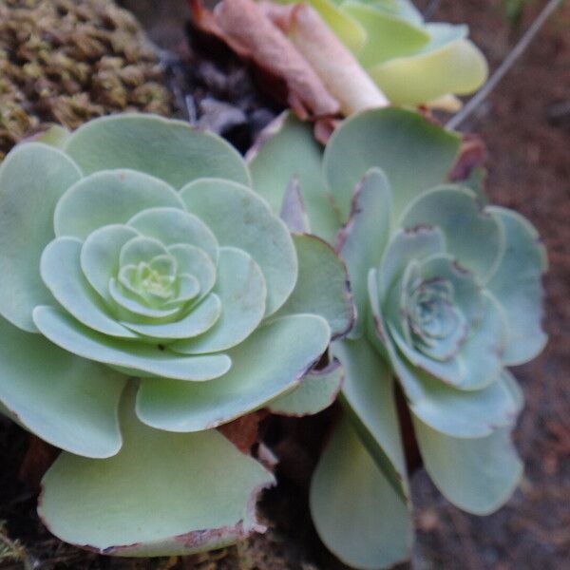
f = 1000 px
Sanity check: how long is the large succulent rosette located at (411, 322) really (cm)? 14.0 cm
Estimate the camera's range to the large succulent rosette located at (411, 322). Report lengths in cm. 30.7 cm
